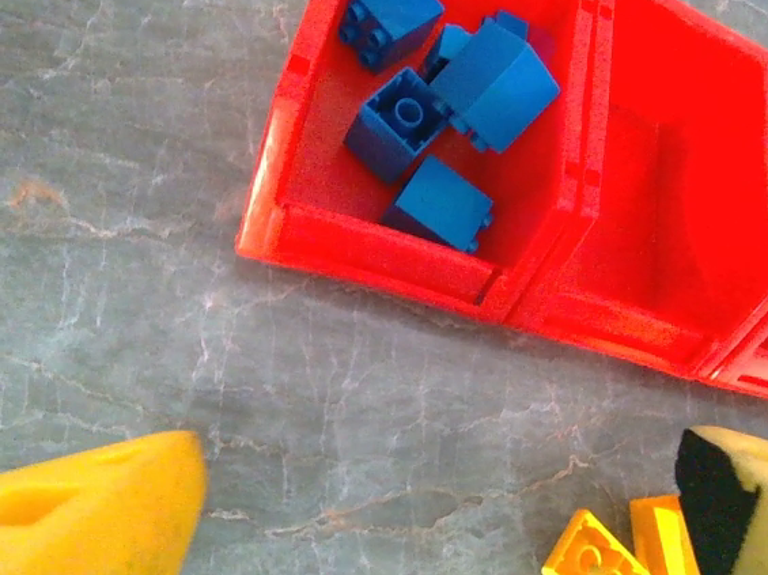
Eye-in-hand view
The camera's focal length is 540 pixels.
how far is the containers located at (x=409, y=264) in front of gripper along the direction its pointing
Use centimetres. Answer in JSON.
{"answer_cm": 13.1}
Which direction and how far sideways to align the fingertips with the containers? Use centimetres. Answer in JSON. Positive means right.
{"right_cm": -1.1}
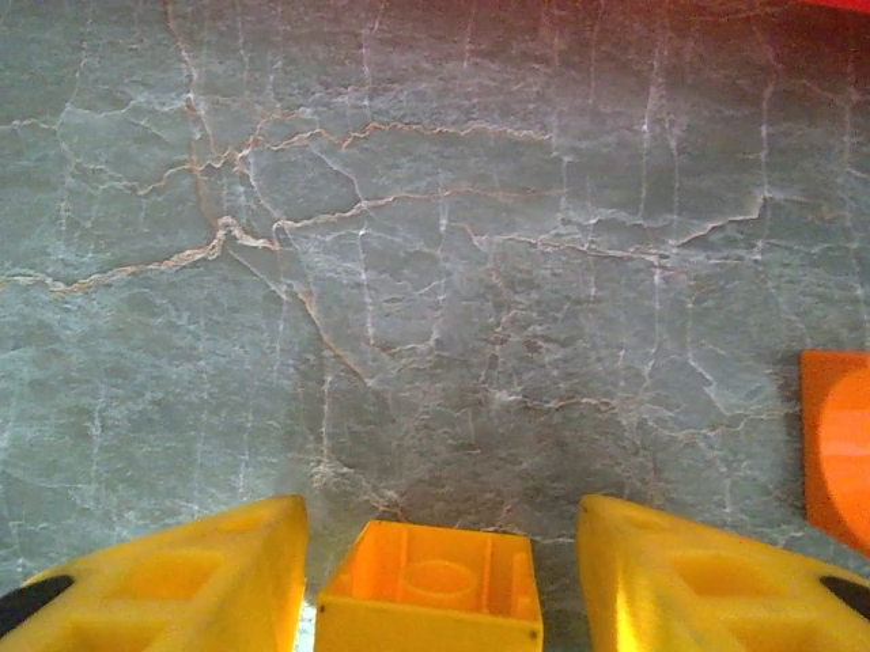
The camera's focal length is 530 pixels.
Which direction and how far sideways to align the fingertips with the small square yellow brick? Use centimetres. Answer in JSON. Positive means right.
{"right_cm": -0.2}
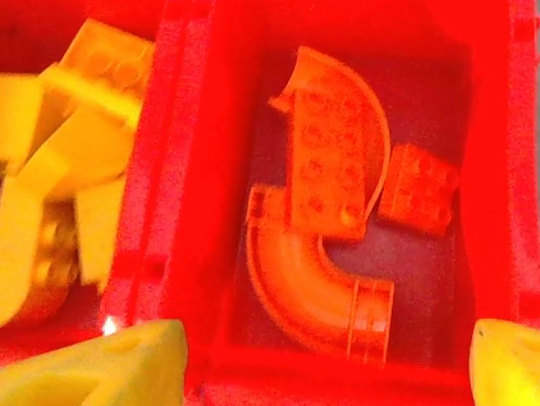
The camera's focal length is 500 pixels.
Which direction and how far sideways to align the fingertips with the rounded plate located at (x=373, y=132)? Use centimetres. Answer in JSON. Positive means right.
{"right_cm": 1.9}
